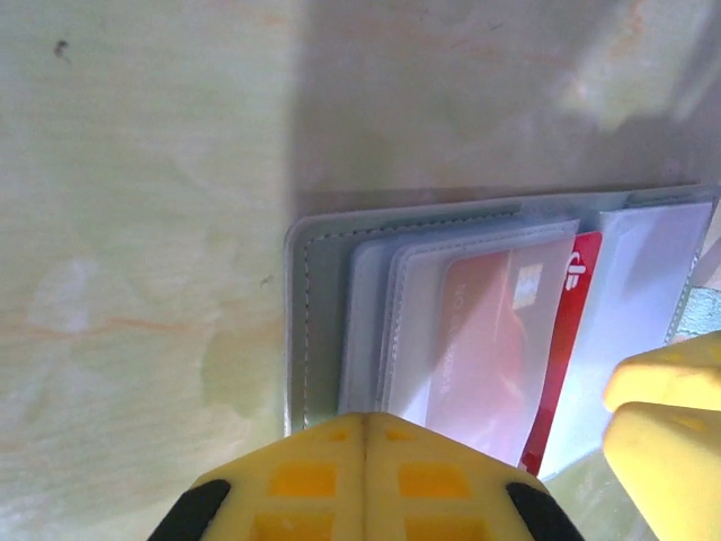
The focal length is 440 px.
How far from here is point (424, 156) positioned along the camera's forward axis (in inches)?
3.46

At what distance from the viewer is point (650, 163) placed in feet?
0.431

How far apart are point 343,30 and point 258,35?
14 mm

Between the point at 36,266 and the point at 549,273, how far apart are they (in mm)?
102

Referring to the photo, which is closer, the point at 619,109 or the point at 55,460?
the point at 55,460

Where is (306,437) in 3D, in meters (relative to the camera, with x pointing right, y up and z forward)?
(-0.009, -0.030, 0.078)

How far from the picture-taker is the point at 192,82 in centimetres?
6.3

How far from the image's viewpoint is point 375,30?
2.90 inches

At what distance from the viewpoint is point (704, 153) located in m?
0.146

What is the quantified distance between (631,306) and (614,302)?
1.2 centimetres

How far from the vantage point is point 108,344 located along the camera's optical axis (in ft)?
0.228

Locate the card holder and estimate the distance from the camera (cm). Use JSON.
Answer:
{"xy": [321, 293], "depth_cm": 8.3}

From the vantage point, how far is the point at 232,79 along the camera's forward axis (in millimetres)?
65

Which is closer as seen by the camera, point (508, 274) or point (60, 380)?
point (60, 380)

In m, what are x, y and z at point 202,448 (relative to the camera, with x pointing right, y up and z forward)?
(-0.031, -0.034, 0.085)

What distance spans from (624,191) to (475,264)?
69mm

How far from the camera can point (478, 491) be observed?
2.43 inches
